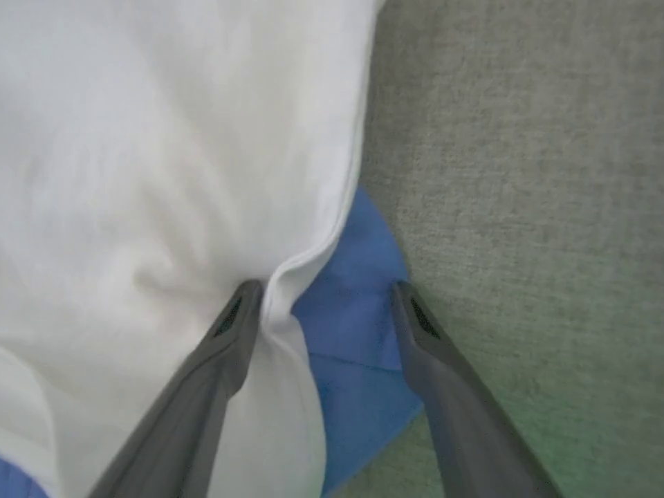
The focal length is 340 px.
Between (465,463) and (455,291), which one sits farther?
(455,291)

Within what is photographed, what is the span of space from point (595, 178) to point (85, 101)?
15.8cm

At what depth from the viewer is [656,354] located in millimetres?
75

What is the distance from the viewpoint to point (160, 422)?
6.1cm

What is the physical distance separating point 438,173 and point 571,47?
4.2cm

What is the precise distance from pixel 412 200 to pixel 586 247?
4.1cm

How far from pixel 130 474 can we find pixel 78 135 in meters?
0.116

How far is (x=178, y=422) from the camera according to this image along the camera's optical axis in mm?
62

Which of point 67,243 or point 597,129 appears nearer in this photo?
point 597,129

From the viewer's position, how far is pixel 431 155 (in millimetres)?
88

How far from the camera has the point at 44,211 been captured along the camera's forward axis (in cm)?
12.0

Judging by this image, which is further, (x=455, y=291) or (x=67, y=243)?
(x=67, y=243)

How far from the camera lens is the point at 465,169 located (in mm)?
85

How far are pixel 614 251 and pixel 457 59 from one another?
6.0cm

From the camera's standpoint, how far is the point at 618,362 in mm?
77

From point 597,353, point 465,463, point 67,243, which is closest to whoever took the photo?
point 465,463

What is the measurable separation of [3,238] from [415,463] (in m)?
0.168

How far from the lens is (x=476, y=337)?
8.6cm

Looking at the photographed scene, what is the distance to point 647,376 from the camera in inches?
2.97

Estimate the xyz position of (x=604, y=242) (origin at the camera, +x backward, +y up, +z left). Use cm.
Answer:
(-7.7, 0.1, -6.2)

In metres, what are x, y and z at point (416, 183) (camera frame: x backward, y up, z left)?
(-0.090, 0.017, -0.022)

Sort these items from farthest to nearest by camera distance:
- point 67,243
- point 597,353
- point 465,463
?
point 67,243 → point 597,353 → point 465,463

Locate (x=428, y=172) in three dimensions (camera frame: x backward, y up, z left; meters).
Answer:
(-0.089, 0.020, -0.025)
